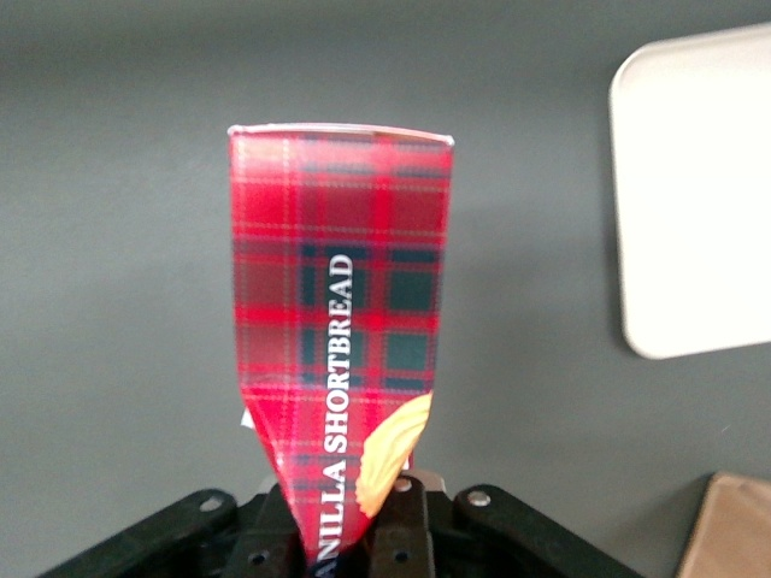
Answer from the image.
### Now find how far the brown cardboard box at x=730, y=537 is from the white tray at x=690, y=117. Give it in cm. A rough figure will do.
roughly 38 cm

